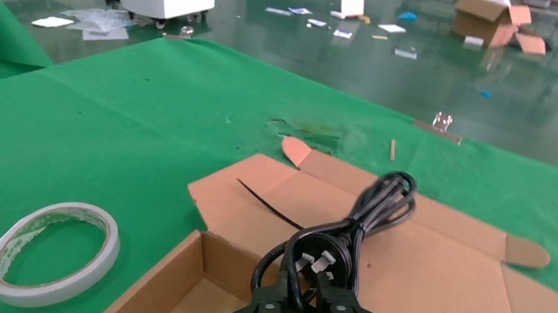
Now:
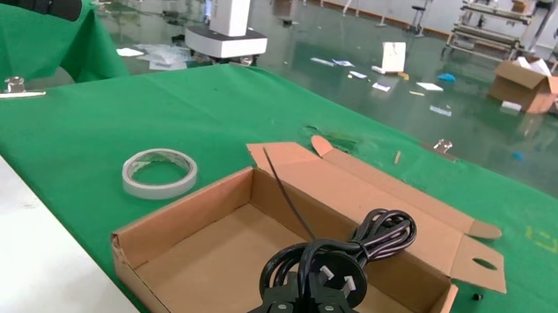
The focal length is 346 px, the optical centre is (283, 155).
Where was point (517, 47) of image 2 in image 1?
out of view
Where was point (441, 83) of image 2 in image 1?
[402, 23]
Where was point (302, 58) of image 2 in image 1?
[256, 9]
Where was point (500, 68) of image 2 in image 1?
[461, 1]
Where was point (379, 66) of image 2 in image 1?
[338, 10]
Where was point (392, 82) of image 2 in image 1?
[353, 27]
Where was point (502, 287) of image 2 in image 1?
out of view
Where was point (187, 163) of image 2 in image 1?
[103, 223]
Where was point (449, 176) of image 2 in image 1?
[459, 167]
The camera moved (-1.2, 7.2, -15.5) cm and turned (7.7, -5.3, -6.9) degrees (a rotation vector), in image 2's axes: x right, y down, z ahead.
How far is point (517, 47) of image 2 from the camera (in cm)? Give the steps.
In image 1: out of view, so can't triangulate
Estimated depth ≈ 565.4 cm
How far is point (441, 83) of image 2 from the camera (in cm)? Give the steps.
In image 1: (402, 23)
Lens distortion: small
Corrected for the turn = (402, 23) rotated by (-7.7, 5.3, 6.9) degrees = (446, 87)
Disparity in x = 446 - 441 = 5 px, too small to triangulate
Estimated depth ≈ 413.4 cm
